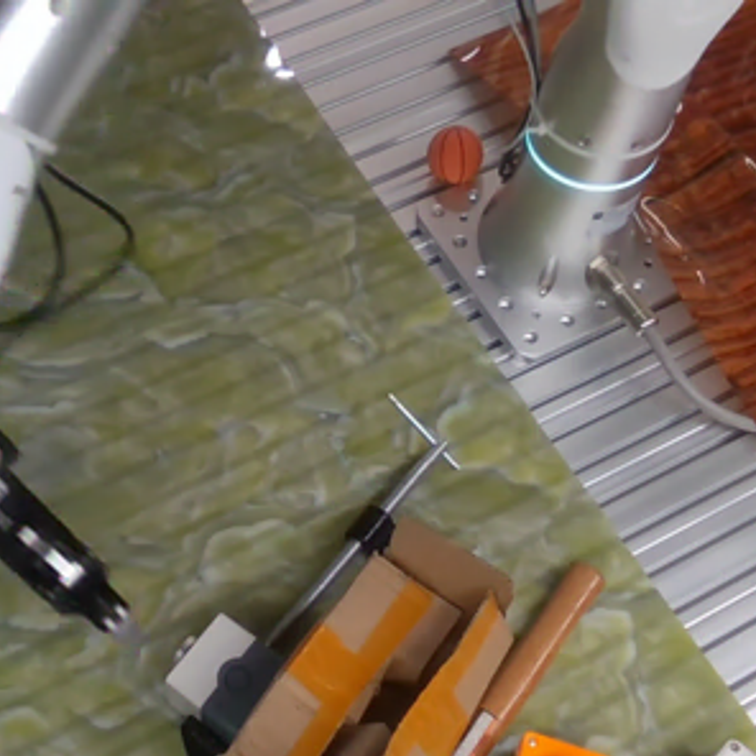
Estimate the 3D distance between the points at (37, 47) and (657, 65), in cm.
54.2
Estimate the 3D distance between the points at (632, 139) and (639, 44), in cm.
11.5
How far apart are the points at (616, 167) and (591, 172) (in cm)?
2.2
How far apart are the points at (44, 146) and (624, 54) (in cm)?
50.8
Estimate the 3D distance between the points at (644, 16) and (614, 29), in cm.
3.0
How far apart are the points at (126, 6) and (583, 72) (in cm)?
47.6
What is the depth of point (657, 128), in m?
1.025
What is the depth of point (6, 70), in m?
0.624
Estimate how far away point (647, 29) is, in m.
0.902
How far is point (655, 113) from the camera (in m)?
1.002
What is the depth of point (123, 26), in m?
0.656
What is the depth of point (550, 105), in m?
1.037
